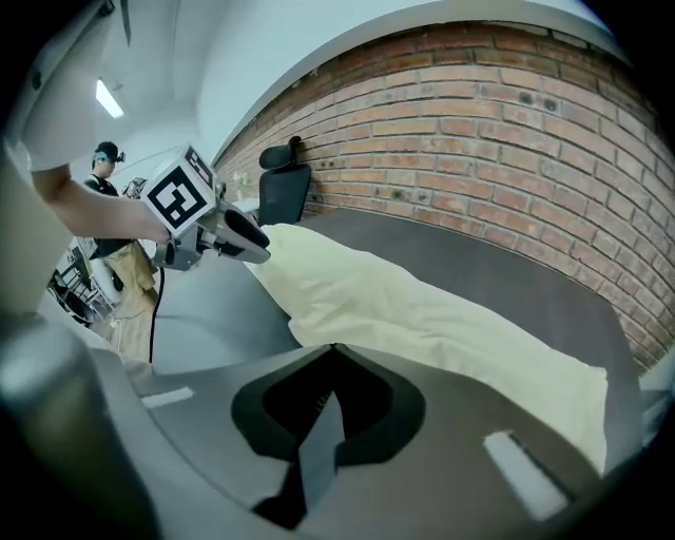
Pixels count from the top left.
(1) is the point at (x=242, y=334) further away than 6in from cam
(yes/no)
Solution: Yes.
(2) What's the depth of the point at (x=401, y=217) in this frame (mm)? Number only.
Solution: 576
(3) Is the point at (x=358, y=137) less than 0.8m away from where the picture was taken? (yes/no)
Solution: Yes.
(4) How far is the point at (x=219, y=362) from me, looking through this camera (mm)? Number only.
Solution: 176
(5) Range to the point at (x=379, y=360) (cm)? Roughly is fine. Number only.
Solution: 8
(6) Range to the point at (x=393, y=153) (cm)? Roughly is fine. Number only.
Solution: 48
